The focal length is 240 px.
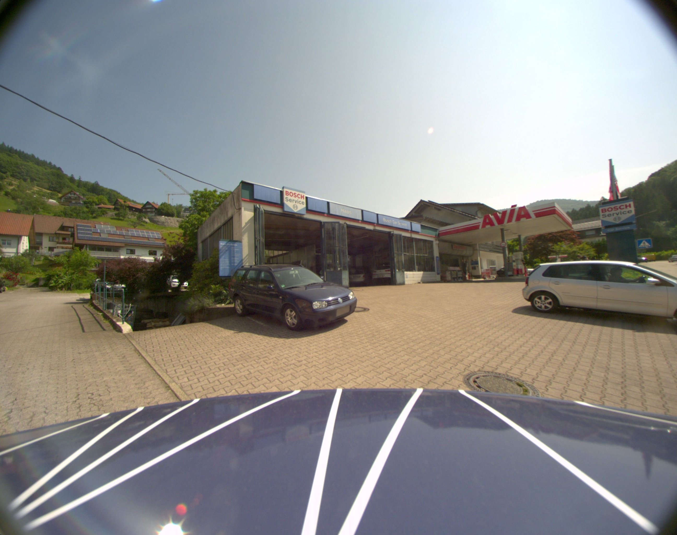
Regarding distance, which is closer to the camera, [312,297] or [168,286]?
[312,297]

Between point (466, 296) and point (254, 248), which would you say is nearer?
point (254, 248)

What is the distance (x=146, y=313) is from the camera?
1451 centimetres

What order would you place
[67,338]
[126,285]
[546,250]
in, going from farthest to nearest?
[546,250], [126,285], [67,338]

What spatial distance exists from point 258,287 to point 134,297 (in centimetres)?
1418

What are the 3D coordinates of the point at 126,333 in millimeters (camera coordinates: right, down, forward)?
(-5404, 1599, 6030)

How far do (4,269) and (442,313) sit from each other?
210 ft

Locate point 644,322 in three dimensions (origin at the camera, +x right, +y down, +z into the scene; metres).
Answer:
(6.81, 1.16, 5.31)

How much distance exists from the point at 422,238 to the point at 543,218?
7.72 metres

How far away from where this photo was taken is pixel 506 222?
17172mm

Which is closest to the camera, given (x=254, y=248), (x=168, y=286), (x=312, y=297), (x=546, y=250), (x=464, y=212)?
(x=312, y=297)

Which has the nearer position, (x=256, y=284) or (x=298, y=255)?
(x=256, y=284)

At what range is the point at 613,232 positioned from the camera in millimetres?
12732

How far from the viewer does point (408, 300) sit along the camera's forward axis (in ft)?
32.1

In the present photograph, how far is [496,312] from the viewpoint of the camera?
743 centimetres

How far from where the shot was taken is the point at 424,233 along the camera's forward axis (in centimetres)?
1946

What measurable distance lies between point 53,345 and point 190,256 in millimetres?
11230

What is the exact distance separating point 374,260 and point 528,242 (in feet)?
126

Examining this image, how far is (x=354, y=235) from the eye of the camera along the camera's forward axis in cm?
1922

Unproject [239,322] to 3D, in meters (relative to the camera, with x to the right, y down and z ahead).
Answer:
(-2.96, 1.54, 6.99)

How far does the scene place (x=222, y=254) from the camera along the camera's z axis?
9.52 metres

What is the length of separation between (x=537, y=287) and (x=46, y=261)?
274ft

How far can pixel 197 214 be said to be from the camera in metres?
41.2
